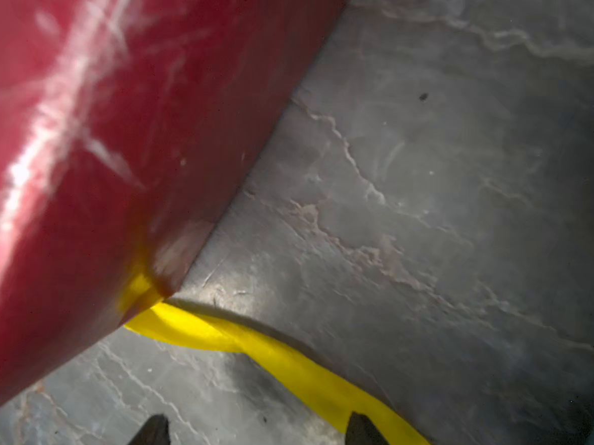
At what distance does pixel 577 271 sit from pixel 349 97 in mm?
80

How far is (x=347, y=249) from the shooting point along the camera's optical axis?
0.372ft

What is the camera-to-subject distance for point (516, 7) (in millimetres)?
107

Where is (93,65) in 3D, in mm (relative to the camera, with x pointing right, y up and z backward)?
(-26, 18, -41)

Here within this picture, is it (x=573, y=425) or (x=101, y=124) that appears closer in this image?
(x=101, y=124)

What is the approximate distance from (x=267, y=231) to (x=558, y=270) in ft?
0.279

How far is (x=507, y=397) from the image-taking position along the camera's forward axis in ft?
0.354

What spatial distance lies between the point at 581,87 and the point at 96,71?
0.121m

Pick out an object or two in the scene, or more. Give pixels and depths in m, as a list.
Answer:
- loose yellow ribbon (318, 390): 0.113 m

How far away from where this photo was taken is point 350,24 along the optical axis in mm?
113

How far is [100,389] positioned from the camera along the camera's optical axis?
126 millimetres

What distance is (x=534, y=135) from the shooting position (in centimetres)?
10.7

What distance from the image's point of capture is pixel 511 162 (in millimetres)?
107

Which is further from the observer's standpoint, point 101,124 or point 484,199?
point 484,199

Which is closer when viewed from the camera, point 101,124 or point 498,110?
point 101,124

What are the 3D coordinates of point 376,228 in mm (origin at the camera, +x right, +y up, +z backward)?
(24, -2, -112)

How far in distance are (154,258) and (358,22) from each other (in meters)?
0.091

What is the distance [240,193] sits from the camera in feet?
0.384
